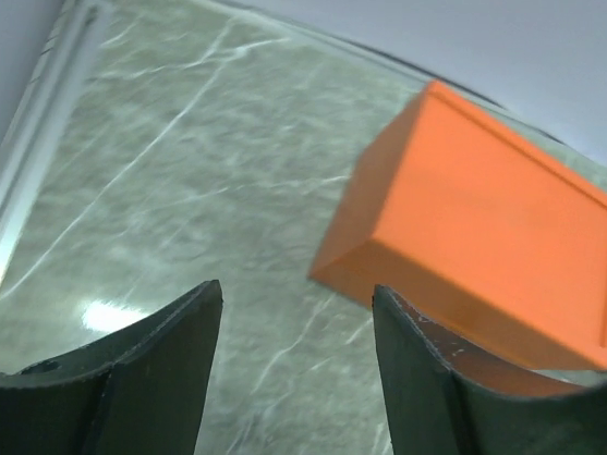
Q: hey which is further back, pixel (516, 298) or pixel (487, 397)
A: Pixel (516, 298).
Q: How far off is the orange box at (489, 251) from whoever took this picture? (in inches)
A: 13.0 inches.
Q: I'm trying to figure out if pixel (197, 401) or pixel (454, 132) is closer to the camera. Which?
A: Pixel (197, 401).
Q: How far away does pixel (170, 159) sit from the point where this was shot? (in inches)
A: 16.7 inches.
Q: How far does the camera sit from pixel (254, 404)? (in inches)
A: 15.0 inches.
